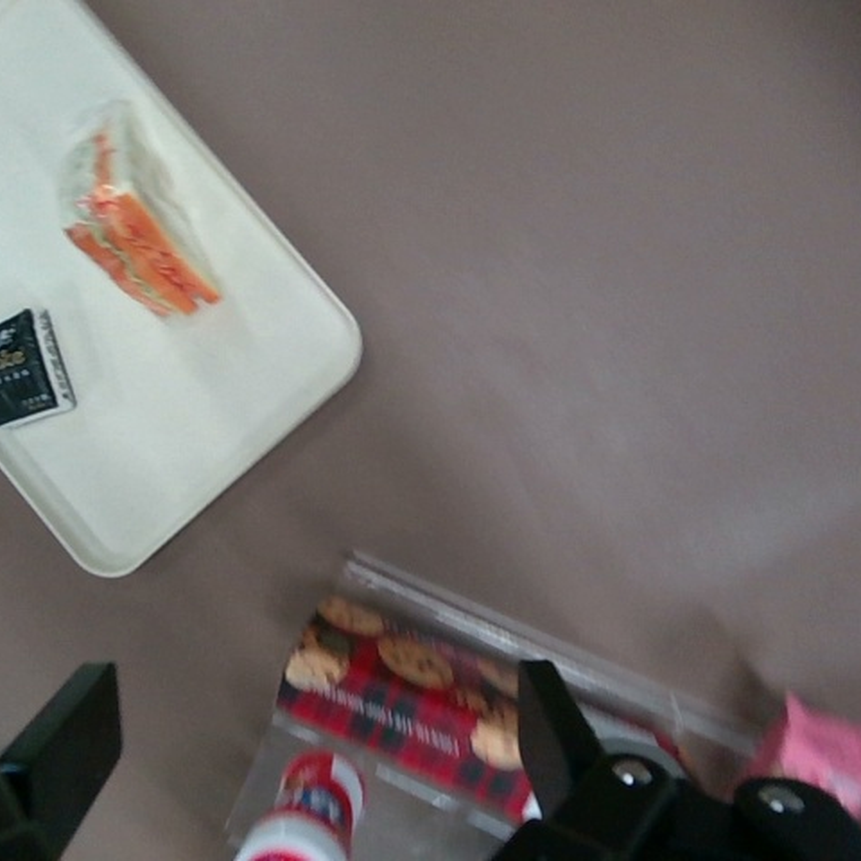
(1) What two moves in the plane at right angles to the fingers would put the TCP in line with the red cookie box at <415, 696>?
A: 0.033 m to the left / 0.114 m down
B: 0.033 m to the right / 0.114 m up
C: 0.033 m to the left / 0.114 m up
D: 0.033 m to the right / 0.114 m down
Solution: D
(2) gripper to the small red-capped bottle at <305, 800>: go left or go right?
A: left
B: right
Solution: A
(3) Range to the small red-capped bottle at <305, 800>?
A: 0.617 m
B: 0.353 m
Solution: B
(4) What is the projected distance from the fingertips to the red cookie box at <415, 696> along the approach direction?
A: 0.198 m
B: 0.405 m
C: 0.097 m
D: 0.047 m
Solution: A
(5) gripper cam: up or down to line up with the small red-capped bottle at <305, 800>?
A: down
B: up
Solution: A
